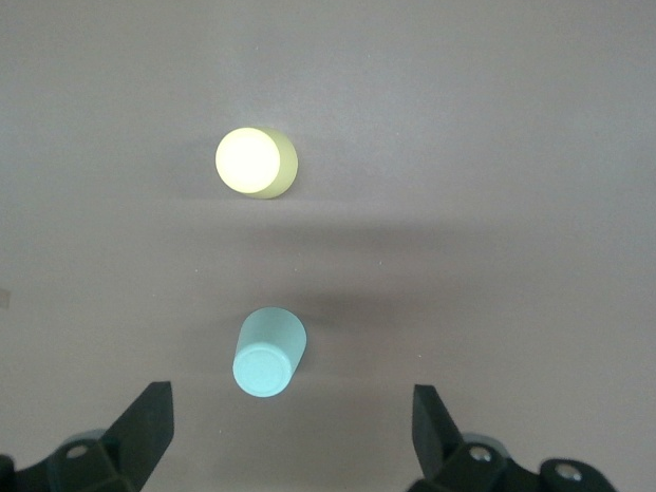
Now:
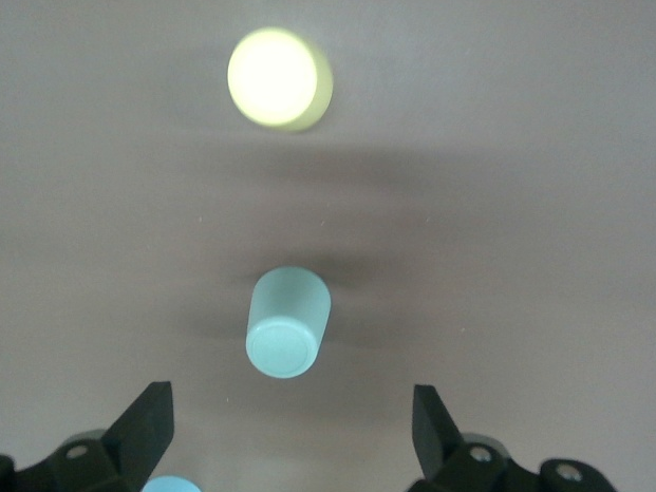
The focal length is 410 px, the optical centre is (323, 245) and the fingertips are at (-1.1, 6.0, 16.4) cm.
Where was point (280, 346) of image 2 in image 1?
[261, 368]
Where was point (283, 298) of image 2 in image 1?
[264, 329]
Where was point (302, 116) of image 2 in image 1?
[271, 186]
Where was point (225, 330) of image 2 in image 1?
[215, 363]
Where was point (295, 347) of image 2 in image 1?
[273, 369]
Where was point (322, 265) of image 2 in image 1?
[299, 305]
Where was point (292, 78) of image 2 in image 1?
[261, 160]
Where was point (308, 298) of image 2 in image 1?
[286, 330]
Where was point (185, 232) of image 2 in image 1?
[183, 281]
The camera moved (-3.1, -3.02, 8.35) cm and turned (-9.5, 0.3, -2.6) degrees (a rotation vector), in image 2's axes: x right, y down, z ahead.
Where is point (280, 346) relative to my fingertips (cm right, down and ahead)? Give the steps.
Match in image 1: (261, 368)
Lens distortion: small
Without the rotation = (261, 368) rotated by (9.5, -0.3, 2.6) degrees = (257, 294)
Shift in y = 294 - 346 = -52 px
Pixels from centre = 294 - 245 = 49 px
Depth = (focal length * move down - pixels from centre * move ahead) / shift = (410 * (-3.02) - 49 * 8.35) / (-52) = (-1238.2 - 409.15) / (-52) = -1647.35 / (-52) = 31.7 cm
Right of the camera = (x - centre x) * depth / focal length = (280 - 323) * 31.7 / 410 = -3.3 cm
Down from the camera = (y - centre y) * depth / focal length = (346 - 245) * 31.7 / 410 = 7.8 cm
From the fingertips = (right, down, depth) - fingertips = (-3.3, 7.8, 31.7) - (-1.1, 6.0, 16.4) = (-2.2, 1.8, 15.3) cm
Between the fingers? no
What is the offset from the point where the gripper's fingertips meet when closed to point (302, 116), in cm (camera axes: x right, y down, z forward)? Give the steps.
Match in image 1: (271, 186)
Lens distortion: small
Without the rotation = (271, 186) rotated by (9.5, -0.3, 2.6) degrees = (271, 112)
Shift in x = 271 - 302 = -31 px
Pixels from centre = 271 - 323 = -52 px
Depth = (focal length * move right - pixels from centre * move ahead) / shift = (410 * (-3.1) - (-52) * 8.35) / (-31) = (-1271 - (-434.2)) / (-31) = -836.8 / (-31) = 27.0 cm
Right of the camera = (x - centre x) * depth / focal length = (302 - 323) * 27.0 / 410 = -1.4 cm
Down from the camera = (y - centre y) * depth / focal length = (116 - 245) * 27.0 / 410 = -8.5 cm
From the fingertips = (right, down, depth) - fingertips = (-1.4, -8.5, 27.0) - (-1.1, 6.0, 16.4) = (-0.3, -14.5, 10.6) cm
Between the fingers? no
